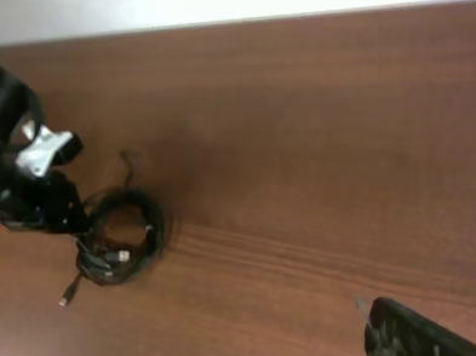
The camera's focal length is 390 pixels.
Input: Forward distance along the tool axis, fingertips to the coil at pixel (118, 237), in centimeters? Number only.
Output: 36.7
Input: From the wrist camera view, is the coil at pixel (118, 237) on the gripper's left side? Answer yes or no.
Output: yes
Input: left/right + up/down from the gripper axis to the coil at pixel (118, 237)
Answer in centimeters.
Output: left: 8.6, down: 23.0
